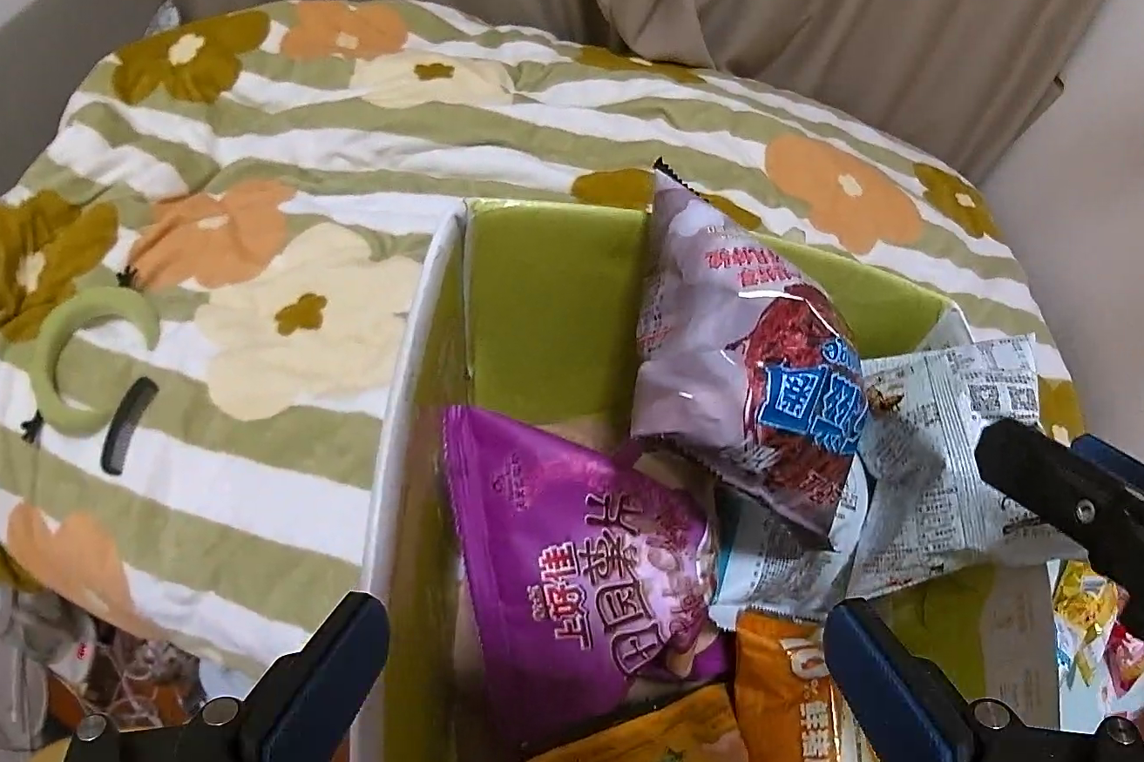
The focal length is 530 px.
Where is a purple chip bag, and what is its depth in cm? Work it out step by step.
Pixel: (592, 563)
Edges: (468, 581), (713, 533)
Span in the image = √((713 − 468)² + (581 − 533)²) = 250 px
Physical span ≈ 8.6 cm
Depth = focal length × physical span / span in the image = 530 × 8.6 / 250 = 18.2 cm
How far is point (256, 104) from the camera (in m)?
0.550
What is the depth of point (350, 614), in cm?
9.2
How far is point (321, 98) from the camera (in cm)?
57.7
